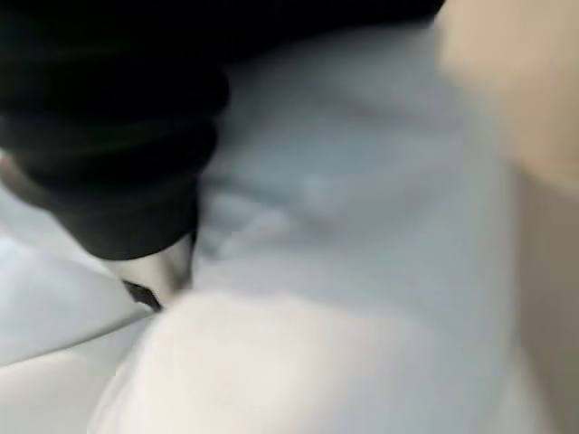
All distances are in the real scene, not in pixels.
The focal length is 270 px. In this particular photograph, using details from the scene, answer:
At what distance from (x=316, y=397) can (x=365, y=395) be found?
0.049ft

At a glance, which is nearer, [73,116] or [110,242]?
[73,116]

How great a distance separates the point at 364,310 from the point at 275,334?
0.097 feet

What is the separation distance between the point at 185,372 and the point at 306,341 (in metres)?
0.041

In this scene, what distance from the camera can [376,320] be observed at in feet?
0.285

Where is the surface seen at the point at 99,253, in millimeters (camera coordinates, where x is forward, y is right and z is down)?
(93, -62, 9)

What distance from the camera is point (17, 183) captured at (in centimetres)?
7.0

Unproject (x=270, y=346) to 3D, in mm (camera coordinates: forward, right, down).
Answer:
(86, -4, 38)

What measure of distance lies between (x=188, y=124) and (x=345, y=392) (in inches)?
3.41

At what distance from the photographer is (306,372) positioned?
0.083 m

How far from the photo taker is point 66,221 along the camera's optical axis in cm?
8.3

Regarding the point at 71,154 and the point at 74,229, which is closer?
the point at 71,154

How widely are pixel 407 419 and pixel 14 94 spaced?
0.124 meters

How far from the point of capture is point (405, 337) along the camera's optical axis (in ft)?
0.286

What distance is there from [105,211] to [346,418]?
0.091 m

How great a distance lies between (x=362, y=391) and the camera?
82 millimetres

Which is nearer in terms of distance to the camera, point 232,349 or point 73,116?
point 73,116

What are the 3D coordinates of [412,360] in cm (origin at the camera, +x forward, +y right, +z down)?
(8.6, 4.1, 4.2)

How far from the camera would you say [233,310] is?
0.091m

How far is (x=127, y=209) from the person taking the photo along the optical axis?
0.078 metres

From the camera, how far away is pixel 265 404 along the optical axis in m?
0.080
